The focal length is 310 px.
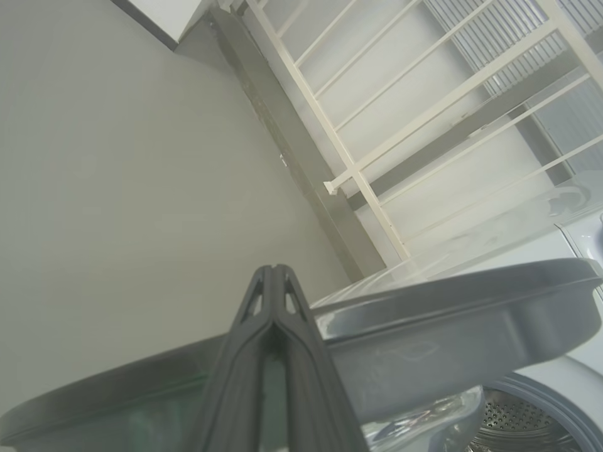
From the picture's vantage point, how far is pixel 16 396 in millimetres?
414

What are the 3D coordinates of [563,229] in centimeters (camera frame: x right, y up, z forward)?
(30.6, -0.4, 37.2)

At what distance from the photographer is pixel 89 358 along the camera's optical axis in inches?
20.06

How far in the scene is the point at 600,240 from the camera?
360 millimetres

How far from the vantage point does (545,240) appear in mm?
378

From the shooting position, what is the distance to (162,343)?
0.619 meters

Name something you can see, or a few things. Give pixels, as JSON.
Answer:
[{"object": "cream-white railing", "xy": [417, 125]}]

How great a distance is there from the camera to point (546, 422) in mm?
437

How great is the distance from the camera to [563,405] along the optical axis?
0.396 m

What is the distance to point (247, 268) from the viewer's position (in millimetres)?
898
